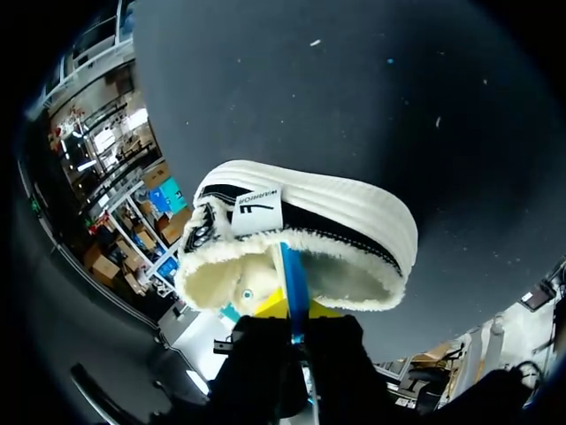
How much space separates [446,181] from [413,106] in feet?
0.146

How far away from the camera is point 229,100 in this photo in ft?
0.433

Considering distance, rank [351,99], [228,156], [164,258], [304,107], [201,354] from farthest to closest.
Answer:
[201,354] → [164,258] → [228,156] → [304,107] → [351,99]

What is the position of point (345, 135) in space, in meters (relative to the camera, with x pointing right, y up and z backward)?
(0.031, 0.055, -0.100)

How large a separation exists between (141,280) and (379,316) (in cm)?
334.0

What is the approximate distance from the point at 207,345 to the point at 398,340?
150.97 inches

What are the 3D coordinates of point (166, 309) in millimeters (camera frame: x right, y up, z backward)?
(-2914, -1882, -3182)

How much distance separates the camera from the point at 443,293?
4.75 inches

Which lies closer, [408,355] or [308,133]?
[308,133]

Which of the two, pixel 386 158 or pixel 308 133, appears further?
pixel 308 133

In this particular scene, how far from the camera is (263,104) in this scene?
11.7 centimetres

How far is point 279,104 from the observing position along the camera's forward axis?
111 mm

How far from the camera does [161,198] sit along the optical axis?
1.251 meters

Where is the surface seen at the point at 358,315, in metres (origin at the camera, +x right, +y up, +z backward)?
(0.101, -0.141, -0.259)

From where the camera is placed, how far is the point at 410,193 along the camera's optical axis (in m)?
0.096

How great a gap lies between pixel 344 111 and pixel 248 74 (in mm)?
82

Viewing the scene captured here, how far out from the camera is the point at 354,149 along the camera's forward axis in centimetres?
10.3

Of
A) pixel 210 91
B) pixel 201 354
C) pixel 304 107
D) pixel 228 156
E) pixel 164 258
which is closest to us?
pixel 304 107

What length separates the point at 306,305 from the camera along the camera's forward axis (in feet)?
0.304

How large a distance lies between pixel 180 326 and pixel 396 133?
4.285m

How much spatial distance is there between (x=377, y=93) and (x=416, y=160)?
1.65 inches

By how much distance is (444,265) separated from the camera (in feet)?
0.349

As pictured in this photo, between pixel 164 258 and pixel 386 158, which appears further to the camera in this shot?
pixel 164 258
